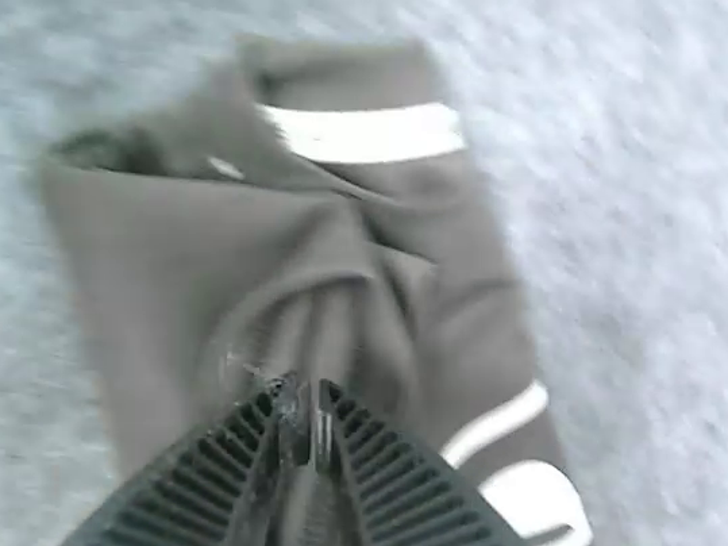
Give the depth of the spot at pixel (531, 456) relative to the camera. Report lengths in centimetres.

17.7cm

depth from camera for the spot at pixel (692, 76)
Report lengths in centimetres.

19.2cm

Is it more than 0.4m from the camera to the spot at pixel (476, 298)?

Nope

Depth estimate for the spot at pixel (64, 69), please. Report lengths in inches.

6.4in

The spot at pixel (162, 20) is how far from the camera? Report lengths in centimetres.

16.5cm

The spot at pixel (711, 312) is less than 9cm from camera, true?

Nope

